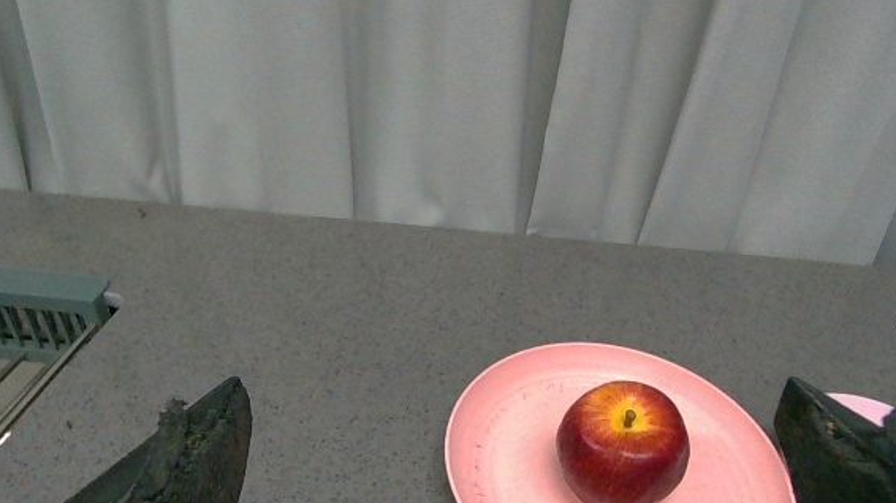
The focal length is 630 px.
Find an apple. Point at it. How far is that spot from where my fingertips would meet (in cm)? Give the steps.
Where the fingertips would meet: pixel (512, 398), depth ≈ 10.2 cm
Apple: pixel (619, 438), depth ≈ 37.7 cm
Ahead = object depth − fingertip depth = 37.7 − 10.2 = 27.5 cm
Right of the fingertips ≈ 9.2 cm
Down from the fingertips ≈ 7.5 cm
Distance = √(ahead² + right² + down²) = √(27.5² + 9.2² + 7.5²) = 30.0 cm
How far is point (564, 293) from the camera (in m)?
0.639
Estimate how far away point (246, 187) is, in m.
0.739
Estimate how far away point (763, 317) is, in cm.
62.3
